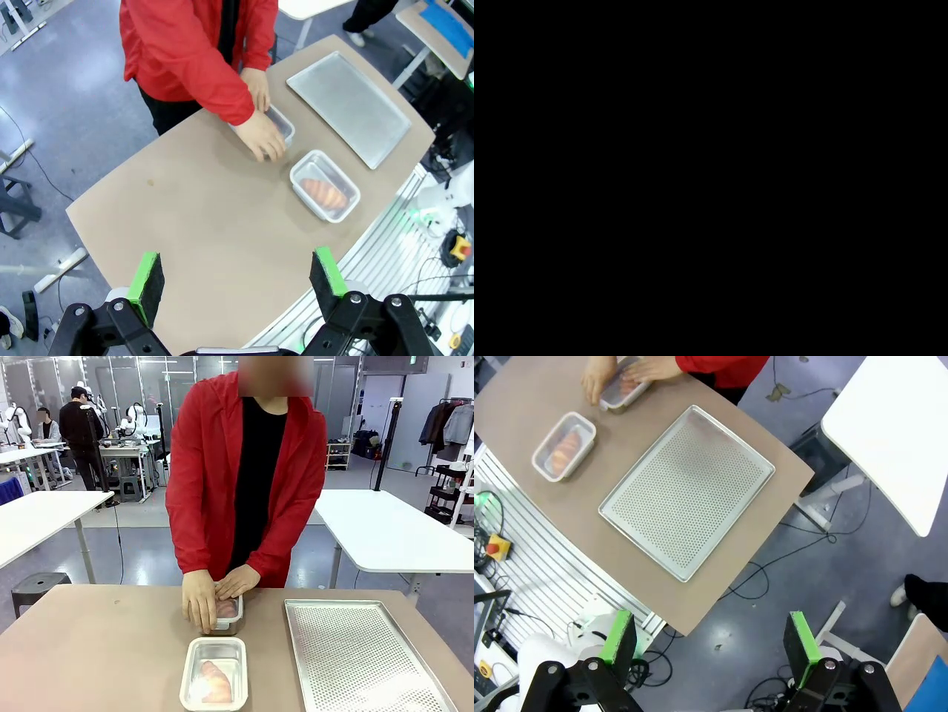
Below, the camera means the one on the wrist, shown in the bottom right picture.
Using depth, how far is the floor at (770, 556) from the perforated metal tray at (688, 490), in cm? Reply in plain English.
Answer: The perforated metal tray at (688, 490) lies at a distance from the floor at (770, 556) of about 105.9 cm.
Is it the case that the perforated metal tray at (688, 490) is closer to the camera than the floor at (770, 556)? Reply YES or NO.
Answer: YES
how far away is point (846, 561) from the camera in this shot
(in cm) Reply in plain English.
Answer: In camera coordinates, point (846, 561) has a depth of 168.6 cm.
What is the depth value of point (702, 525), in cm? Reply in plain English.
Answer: The distance from the camera to point (702, 525) is 70.5 cm.
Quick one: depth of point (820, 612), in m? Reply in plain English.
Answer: The depth of point (820, 612) is 1.658 m.
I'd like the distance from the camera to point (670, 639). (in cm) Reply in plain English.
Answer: The z-distance from the camera to point (670, 639) is 156.8 cm.
